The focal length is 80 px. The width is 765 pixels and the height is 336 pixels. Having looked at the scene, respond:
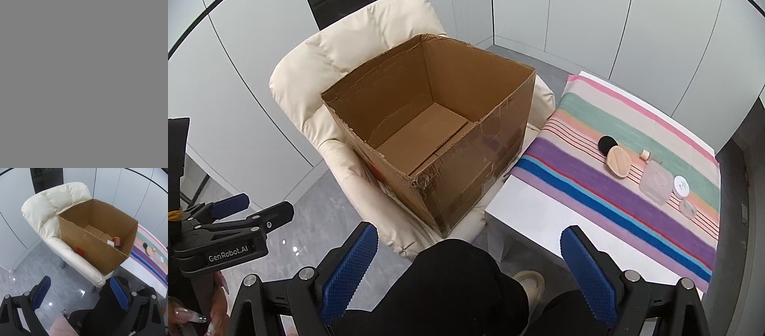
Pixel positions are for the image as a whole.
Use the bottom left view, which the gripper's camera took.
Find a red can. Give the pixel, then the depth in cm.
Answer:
[117, 243], 44.4 cm

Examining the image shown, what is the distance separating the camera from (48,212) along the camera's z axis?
13.67 inches

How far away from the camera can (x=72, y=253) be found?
0.319 metres

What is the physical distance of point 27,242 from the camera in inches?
30.26

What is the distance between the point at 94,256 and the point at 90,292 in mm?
539

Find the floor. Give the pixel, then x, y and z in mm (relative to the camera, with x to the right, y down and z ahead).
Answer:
(28, 268), at (-661, 195, 778)

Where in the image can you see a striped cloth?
[151,261]

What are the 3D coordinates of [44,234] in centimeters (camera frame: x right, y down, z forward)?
(-19.5, -9.0, 35.2)

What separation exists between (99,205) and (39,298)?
1.630 feet

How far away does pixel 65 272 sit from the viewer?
31.62 inches

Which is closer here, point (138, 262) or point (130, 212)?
point (138, 262)

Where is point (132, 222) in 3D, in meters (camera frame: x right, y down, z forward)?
(0.268, -0.164, 0.354)

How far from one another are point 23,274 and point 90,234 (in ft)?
3.148

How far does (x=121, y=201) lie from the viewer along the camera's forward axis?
1.068 meters

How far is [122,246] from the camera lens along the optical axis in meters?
0.431

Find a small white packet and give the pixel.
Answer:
[110,243]

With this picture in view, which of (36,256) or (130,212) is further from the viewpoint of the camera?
(130,212)

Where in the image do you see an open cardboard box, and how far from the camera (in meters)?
[93,250], 0.296 meters

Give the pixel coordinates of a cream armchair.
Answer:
(49, 210)

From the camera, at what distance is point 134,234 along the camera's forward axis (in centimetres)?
29.9

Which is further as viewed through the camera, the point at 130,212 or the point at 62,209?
the point at 130,212

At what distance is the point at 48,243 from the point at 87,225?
0.325 meters

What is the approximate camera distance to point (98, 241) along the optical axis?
0.791 ft
